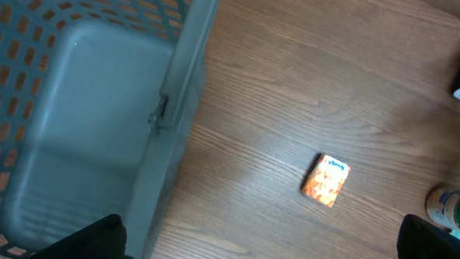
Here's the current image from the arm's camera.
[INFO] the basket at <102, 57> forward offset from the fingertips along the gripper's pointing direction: 0.354 m.
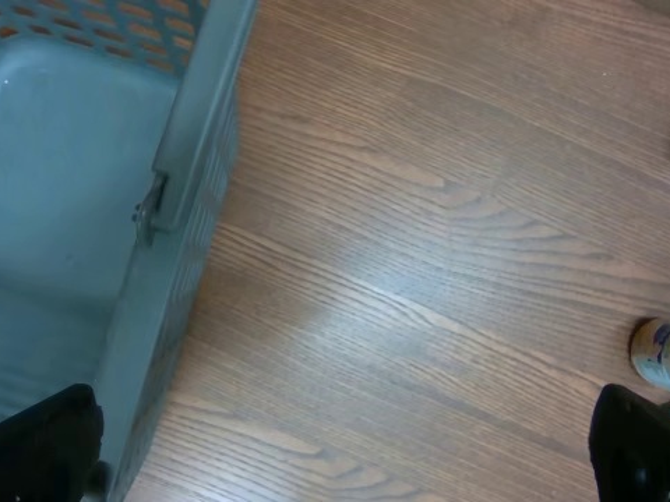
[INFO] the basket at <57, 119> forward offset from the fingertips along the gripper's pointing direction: 0.346 m.
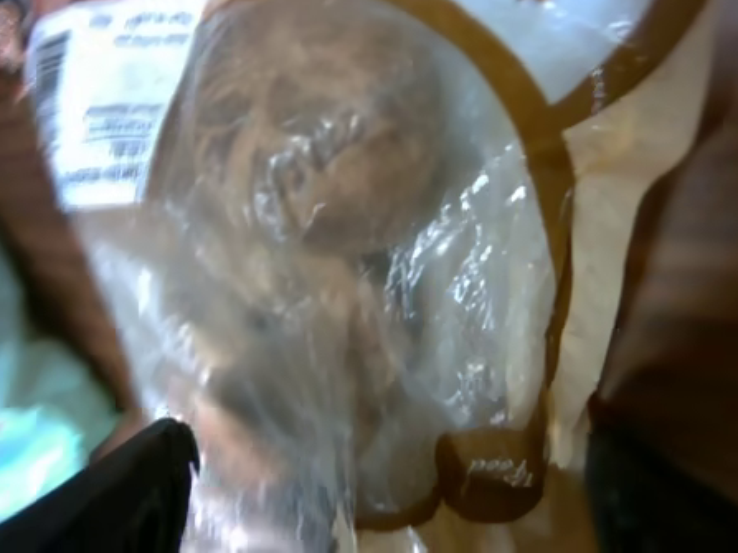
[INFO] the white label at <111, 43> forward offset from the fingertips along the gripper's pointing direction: 0.030 m.
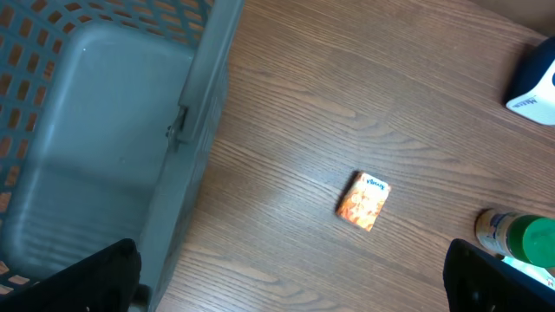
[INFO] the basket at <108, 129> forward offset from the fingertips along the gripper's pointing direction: 0.308 m.
